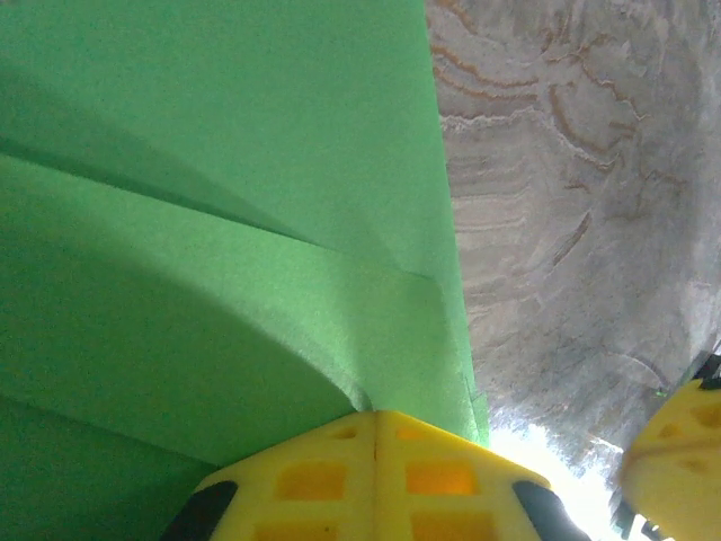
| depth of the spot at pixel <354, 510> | 6 cm. |
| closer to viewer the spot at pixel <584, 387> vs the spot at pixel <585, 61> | The spot at pixel <585, 61>. |
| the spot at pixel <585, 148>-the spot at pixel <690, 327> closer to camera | The spot at pixel <585, 148>. |
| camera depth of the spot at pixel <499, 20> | 9 cm. |
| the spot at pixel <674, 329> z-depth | 27 cm. |
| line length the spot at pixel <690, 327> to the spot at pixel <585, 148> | 25 cm. |
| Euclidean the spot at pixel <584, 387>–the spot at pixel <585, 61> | 13 cm. |
